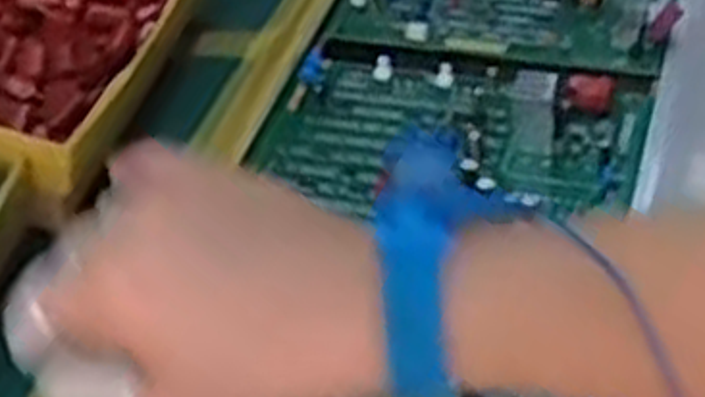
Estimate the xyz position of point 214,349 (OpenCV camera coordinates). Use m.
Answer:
(-0.039, 0.043, 0.390)

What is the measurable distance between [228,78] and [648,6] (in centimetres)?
22.3

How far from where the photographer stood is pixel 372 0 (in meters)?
0.76

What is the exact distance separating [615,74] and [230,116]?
19.7 centimetres

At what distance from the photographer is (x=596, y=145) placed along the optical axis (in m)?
0.64

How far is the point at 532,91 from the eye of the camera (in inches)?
25.20

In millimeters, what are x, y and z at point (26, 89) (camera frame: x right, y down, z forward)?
(-150, -51, 643)

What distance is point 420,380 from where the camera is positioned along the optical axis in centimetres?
38.4

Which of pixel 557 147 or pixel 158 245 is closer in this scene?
pixel 158 245

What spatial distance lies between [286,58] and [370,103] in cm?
5.3

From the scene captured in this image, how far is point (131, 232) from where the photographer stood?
387 mm

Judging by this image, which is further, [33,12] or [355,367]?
[33,12]

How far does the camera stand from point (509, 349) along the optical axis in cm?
40.1

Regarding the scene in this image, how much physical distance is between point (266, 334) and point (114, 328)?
43mm

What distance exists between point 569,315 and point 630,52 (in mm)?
333

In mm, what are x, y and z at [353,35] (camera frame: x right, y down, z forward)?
(1, -88, 730)

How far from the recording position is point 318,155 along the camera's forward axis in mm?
664

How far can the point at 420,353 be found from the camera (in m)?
0.38

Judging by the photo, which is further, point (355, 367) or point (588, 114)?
point (588, 114)

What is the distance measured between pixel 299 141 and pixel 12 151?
0.14m

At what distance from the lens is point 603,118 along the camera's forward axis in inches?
25.93
